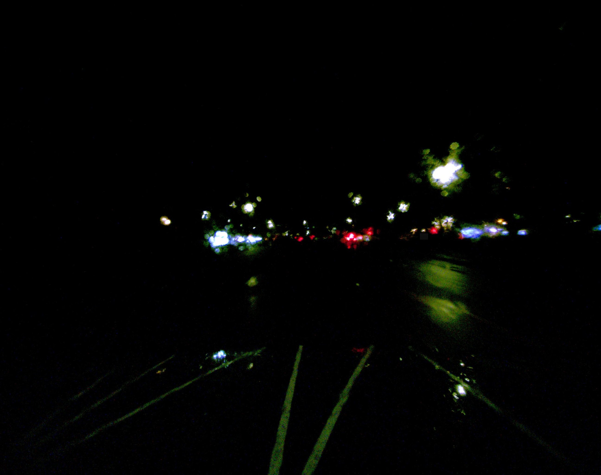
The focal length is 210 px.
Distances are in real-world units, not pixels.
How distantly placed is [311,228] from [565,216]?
60386 mm

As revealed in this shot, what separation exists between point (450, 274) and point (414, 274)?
1.68m

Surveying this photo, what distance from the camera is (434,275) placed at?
8416 millimetres

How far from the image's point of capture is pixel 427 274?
8629 mm

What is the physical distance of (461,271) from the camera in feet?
30.5

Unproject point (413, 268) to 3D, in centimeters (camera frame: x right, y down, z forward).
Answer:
(551, 140, 1040)

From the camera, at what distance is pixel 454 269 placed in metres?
9.82

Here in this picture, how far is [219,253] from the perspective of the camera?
60.3ft

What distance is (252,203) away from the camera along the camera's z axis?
3877 cm

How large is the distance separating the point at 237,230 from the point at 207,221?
16864mm

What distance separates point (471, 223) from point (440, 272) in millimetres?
60365

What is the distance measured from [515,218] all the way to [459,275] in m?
64.1

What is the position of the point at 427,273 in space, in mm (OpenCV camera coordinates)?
(5288, 1416, 8887)

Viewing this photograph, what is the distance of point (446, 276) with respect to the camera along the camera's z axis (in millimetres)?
8274

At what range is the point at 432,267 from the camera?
1041cm

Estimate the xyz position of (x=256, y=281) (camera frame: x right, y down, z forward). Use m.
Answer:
(-1.76, 1.64, 8.22)

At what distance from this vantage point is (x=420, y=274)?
8.64 metres
